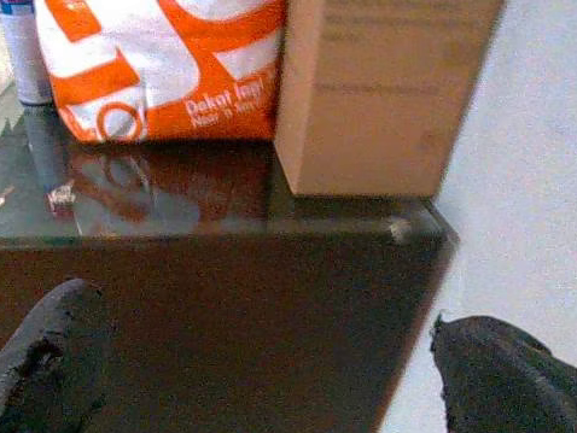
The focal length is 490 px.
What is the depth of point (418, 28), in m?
0.431
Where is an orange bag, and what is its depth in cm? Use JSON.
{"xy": [167, 60], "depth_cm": 55.0}
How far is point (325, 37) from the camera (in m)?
0.429
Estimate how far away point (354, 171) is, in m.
0.524
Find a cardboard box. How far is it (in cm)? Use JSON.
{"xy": [382, 85], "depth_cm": 46.1}
